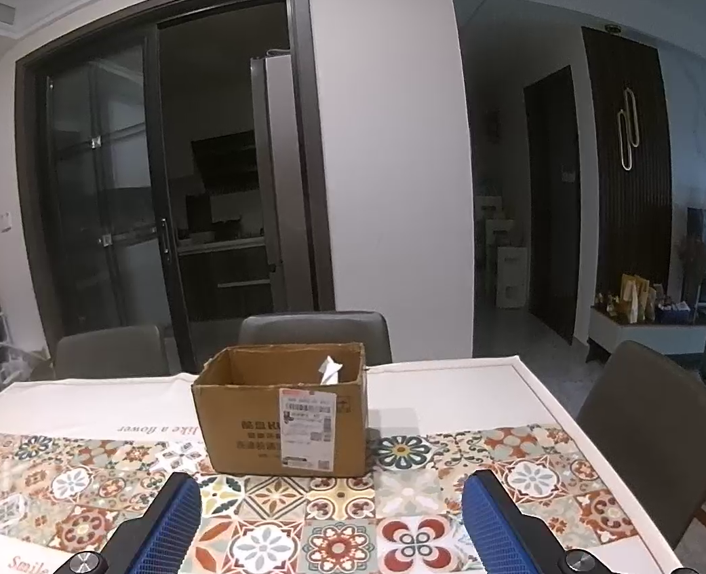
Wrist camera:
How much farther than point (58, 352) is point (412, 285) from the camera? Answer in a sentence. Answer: The depth of point (412, 285) minus the depth of point (58, 352) comes out to 757mm.
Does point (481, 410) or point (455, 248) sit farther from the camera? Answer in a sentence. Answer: Depth comparison of point (481, 410) and point (455, 248): the farther is point (455, 248).
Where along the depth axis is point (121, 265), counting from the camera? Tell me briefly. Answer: Point (121, 265) appears at a camera distance of 1828mm.
